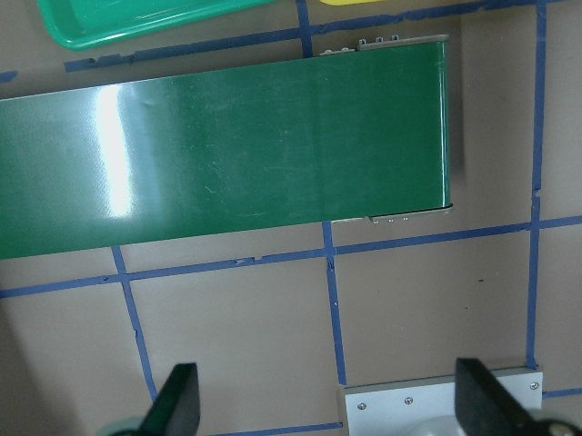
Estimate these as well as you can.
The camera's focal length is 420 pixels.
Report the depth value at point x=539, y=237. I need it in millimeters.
486 millimeters
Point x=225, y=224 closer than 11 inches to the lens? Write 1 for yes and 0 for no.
0
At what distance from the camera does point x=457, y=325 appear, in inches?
20.5 inches
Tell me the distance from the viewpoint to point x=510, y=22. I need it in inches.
16.5 inches
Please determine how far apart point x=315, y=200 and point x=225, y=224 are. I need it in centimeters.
8.9 centimeters
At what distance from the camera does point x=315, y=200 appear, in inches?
15.7 inches
